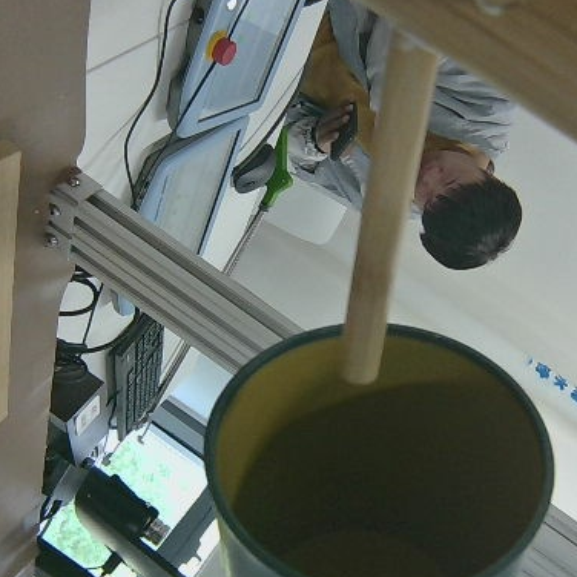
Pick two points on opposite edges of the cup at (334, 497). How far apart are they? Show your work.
Physical size ≈ 7.2 cm
Edges: (214, 497), (548, 497)
Size in the image = 548 − 214 = 334 px
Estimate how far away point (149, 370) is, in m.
1.42
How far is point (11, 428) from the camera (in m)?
0.74
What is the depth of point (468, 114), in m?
1.58
